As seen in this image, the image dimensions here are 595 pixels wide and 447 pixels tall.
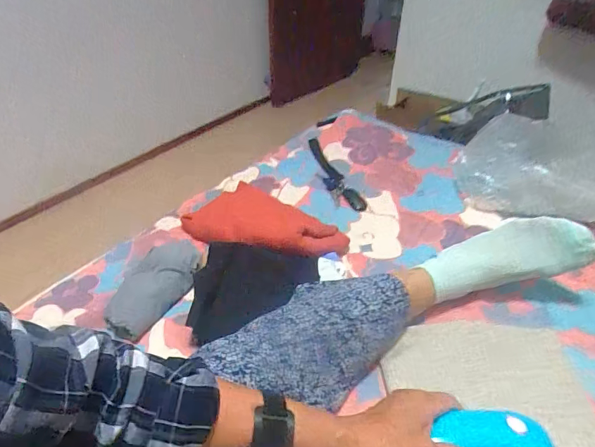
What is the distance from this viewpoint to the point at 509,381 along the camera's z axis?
1.733ft

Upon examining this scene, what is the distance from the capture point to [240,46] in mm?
335

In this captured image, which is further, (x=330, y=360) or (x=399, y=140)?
(x=399, y=140)

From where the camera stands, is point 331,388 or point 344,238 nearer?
point 331,388

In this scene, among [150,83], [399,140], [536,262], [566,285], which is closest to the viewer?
[150,83]

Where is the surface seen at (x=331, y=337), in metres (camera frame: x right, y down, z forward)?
(0.040, 0.138, 0.505)

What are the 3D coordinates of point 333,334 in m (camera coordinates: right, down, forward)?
(0.043, 0.135, 0.508)

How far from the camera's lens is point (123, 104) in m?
0.536

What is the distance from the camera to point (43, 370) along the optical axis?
26.2cm

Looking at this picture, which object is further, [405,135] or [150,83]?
[405,135]

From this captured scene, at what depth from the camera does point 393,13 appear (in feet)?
5.661

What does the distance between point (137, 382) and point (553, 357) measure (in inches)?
20.30

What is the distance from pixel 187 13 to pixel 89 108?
35.7cm

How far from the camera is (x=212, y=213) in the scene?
2.412 feet

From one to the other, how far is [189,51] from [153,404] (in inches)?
11.75

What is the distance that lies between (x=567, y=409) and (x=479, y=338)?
116 millimetres

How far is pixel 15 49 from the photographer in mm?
528

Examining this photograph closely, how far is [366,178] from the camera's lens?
869mm

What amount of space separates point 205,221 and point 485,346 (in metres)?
0.474

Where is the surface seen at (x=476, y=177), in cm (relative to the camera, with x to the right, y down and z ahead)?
(32.0, -8.3, 77.4)

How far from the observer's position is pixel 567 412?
1.655 ft

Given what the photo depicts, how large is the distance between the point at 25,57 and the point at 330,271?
521 mm

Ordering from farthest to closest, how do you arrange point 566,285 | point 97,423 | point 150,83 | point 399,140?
point 399,140, point 566,285, point 150,83, point 97,423
